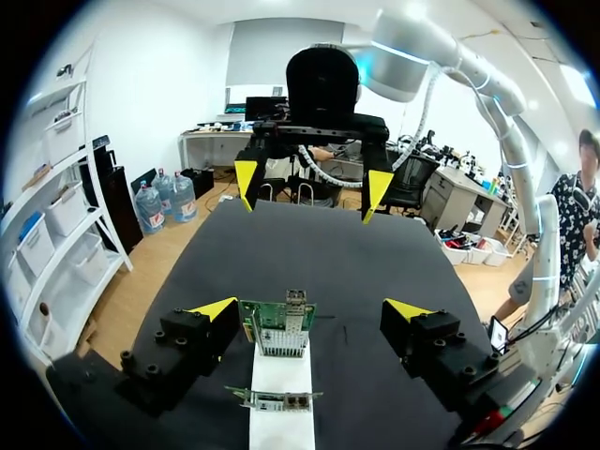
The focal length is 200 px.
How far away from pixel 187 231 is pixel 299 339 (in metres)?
1.785

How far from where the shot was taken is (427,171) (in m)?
1.531

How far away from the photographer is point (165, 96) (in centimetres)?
146.0

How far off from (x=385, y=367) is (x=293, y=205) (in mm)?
496

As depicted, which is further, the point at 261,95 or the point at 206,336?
the point at 261,95

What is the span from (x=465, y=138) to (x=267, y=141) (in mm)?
3613

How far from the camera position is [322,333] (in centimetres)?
28.1

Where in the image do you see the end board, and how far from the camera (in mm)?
[277,330], 176 mm

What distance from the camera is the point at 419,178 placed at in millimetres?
1622

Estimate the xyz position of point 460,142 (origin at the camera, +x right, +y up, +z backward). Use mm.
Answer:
(2487, 1418, -2300)

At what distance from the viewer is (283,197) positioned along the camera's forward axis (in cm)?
198.8

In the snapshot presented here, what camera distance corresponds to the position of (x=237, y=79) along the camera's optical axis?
89.77 inches

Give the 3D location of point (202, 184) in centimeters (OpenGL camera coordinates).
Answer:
(-132.1, 55.9, -215.6)

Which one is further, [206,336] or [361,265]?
[361,265]

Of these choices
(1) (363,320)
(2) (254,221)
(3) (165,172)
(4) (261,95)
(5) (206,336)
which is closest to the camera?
(5) (206,336)

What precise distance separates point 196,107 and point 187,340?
3.179 m

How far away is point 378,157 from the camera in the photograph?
0.176 meters

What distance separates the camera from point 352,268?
1.338 feet
